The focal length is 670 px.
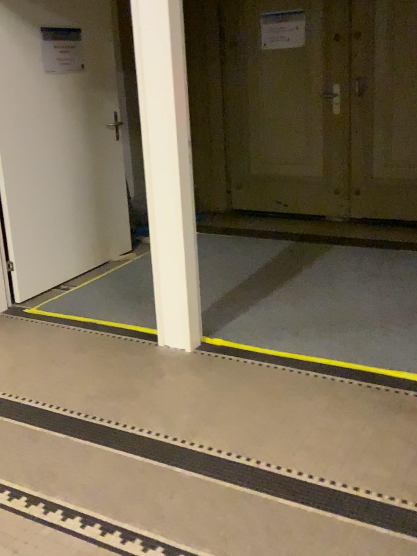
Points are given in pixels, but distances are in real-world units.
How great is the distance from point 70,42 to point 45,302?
1.73 m

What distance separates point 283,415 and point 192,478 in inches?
20.7

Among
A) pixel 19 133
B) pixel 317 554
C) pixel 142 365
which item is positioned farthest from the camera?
pixel 19 133

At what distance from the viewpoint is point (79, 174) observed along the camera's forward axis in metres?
4.57

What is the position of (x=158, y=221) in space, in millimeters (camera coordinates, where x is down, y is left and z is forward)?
(-276, 245, 3220)

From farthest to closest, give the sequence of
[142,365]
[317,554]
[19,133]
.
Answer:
[19,133] > [142,365] > [317,554]

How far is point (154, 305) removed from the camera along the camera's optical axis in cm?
337

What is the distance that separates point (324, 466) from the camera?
2395 millimetres

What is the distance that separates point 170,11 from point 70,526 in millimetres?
2121

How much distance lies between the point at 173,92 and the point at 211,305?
54.2 inches

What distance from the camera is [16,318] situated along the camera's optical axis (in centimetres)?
396

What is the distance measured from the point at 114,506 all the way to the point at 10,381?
115 cm

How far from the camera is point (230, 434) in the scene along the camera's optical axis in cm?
262

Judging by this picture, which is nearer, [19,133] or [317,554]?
[317,554]

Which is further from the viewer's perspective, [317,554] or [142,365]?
[142,365]

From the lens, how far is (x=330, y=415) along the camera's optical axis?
2722mm

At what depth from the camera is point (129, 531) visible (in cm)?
213

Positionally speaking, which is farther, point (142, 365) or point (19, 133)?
point (19, 133)

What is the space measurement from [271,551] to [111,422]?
3.18ft

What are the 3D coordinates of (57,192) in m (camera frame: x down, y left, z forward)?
(-0.57, 1.01, 4.40)

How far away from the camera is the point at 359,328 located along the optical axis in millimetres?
3489

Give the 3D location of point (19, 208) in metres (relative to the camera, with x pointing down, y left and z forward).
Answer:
(-0.43, 1.17, 4.10)

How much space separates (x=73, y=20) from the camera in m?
4.31
